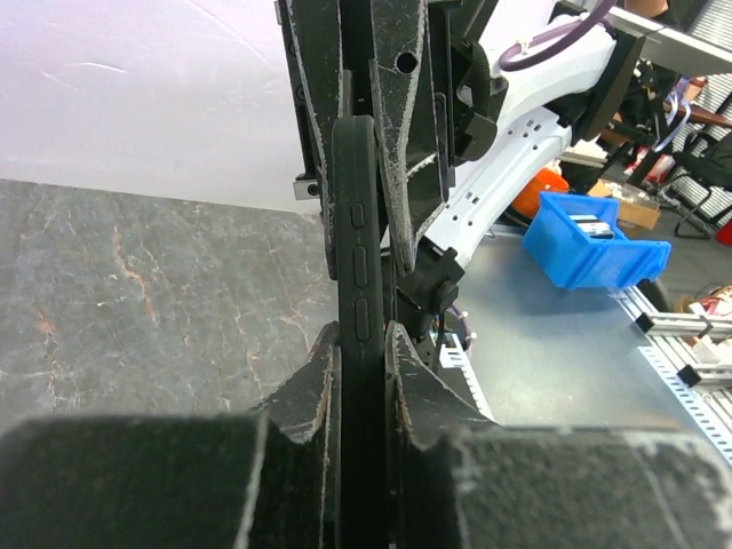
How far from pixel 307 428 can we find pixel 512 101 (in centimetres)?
38.0

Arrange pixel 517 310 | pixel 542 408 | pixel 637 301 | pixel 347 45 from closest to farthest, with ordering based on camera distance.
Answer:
pixel 347 45, pixel 542 408, pixel 517 310, pixel 637 301

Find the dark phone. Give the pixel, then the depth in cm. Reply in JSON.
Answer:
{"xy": [358, 263], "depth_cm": 12.2}

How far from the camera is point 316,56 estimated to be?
0.171 metres

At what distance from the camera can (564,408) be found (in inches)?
23.18

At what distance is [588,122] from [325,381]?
0.495m

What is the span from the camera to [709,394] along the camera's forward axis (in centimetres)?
69.8

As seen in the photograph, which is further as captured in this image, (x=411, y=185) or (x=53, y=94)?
(x=53, y=94)

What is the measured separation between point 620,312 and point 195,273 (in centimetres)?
71.8

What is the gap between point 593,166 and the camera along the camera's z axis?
1390 millimetres

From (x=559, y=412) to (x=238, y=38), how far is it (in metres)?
0.657

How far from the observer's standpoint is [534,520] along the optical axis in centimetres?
3.0

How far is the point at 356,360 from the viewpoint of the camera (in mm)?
112

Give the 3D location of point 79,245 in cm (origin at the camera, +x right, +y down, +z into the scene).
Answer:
(-37.5, -3.9, 56.8)

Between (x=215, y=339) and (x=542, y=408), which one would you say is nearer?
(x=215, y=339)

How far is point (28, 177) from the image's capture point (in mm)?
658

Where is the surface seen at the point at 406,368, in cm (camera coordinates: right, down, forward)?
(0.8, 2.1, 10.3)

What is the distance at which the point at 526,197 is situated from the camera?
897mm
